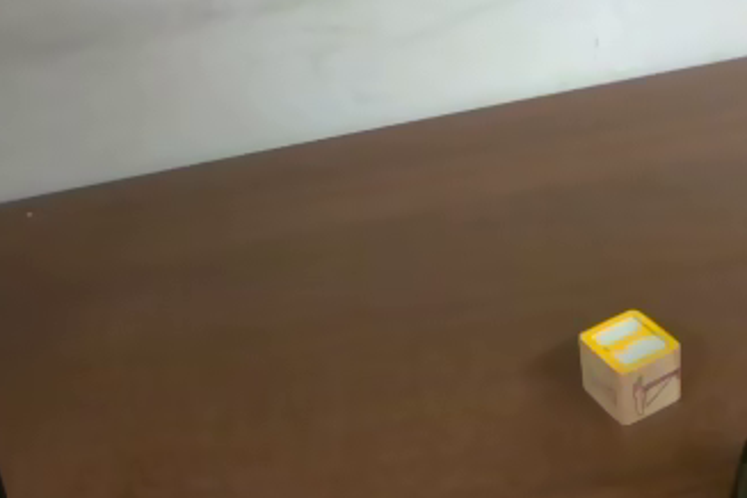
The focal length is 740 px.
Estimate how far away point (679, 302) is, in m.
0.363
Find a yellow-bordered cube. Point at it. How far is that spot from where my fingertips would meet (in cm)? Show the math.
Where the fingertips would meet: pixel (367, 481), depth ≈ 9.5 cm
Yellow-bordered cube: pixel (627, 366), depth ≈ 29.3 cm
Ahead = object depth − fingertip depth = 29.3 − 9.5 = 19.8 cm
Right of the fingertips ≈ 10.1 cm
Down from the fingertips ≈ 2.5 cm
Distance = √(ahead² + right² + down²) = √(19.8² + 10.1² + 2.5²) = 22.4 cm
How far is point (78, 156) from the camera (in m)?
0.656
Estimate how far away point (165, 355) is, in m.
0.418
